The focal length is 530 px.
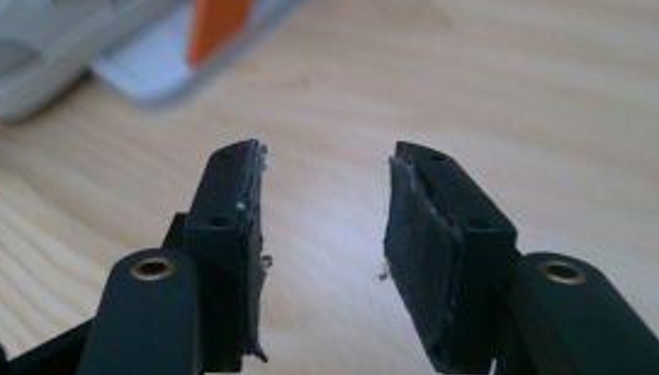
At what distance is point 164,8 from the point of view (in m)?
0.291

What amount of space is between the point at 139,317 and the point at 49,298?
0.174 metres

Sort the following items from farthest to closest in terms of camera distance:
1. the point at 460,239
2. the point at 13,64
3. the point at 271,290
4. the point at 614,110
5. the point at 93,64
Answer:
the point at 93,64, the point at 13,64, the point at 614,110, the point at 271,290, the point at 460,239

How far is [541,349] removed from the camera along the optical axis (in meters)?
0.065

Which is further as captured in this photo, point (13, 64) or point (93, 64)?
point (93, 64)

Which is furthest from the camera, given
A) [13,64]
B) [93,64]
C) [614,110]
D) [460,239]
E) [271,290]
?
[93,64]

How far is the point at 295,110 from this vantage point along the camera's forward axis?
246mm

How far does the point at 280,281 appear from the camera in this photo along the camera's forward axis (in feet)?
0.648

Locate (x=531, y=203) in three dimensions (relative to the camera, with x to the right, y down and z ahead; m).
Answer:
(0.074, 0.006, 0.202)

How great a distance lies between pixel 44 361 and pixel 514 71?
22.3cm

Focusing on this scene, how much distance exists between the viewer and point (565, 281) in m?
0.072

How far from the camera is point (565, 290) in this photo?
6.9cm

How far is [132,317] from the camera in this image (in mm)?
62

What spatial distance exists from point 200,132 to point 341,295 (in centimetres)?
10.8

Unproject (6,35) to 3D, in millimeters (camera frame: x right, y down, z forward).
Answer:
(-151, -71, 231)

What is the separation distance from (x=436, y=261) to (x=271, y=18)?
23.0 centimetres

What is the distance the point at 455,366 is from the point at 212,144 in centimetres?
18.1

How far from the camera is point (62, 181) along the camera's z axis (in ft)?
0.796

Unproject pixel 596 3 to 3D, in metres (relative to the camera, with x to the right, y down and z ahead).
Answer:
(0.126, -0.087, 0.257)

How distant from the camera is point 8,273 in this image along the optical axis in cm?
21.7

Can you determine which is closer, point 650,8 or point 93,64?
point 650,8

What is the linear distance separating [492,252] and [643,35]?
0.215 m

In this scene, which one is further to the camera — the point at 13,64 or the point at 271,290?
the point at 13,64
